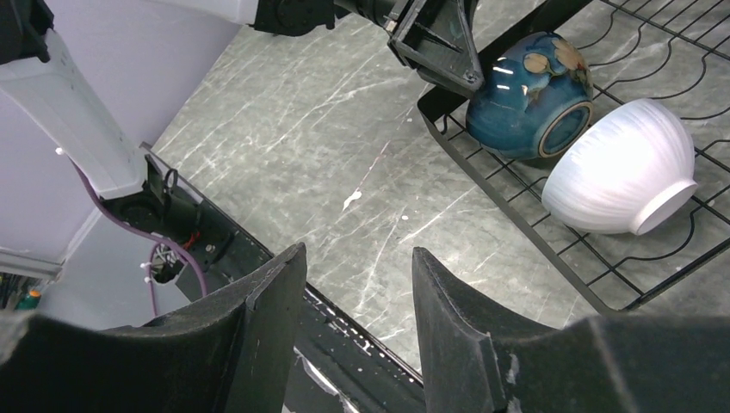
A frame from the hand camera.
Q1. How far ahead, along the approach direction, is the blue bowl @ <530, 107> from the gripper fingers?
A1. Along the gripper's pointing direction, the blue bowl @ <530, 107> lies ahead of the fingertips by 185 millimeters.

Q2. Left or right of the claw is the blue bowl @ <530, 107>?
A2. To line up with the blue bowl @ <530, 107>, the gripper must shift right.

